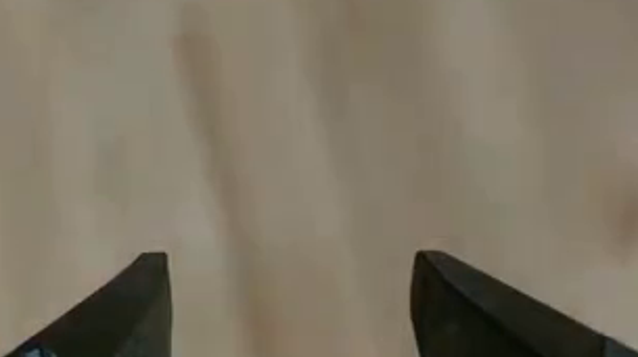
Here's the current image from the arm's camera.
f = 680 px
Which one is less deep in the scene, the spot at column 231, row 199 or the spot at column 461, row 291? spot at column 461, row 291
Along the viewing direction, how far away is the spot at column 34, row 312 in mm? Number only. 218
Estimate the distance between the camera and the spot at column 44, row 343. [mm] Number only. 71
